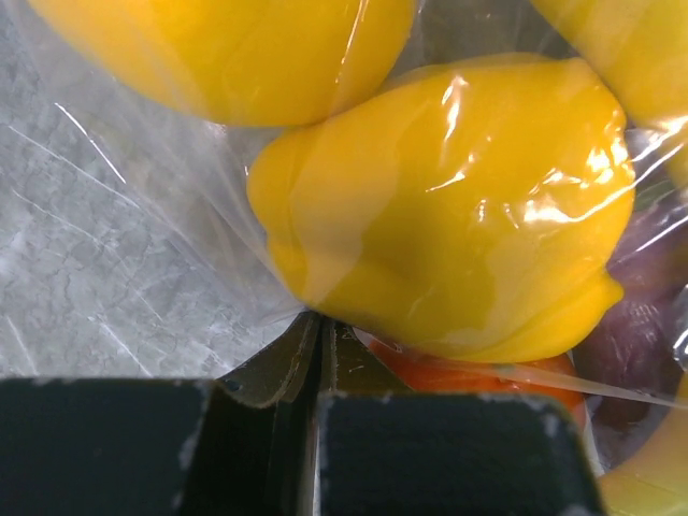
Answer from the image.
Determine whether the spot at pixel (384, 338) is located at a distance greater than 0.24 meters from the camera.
no
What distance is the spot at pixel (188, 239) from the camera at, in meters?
The depth is 0.160 meters.
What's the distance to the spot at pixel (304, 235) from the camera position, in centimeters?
It's 11.4 centimeters away.
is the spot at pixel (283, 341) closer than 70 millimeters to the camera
no
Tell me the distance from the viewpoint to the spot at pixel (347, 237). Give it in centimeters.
It's about 10.9 centimeters away.
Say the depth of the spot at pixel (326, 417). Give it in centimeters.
About 3.2 centimeters.
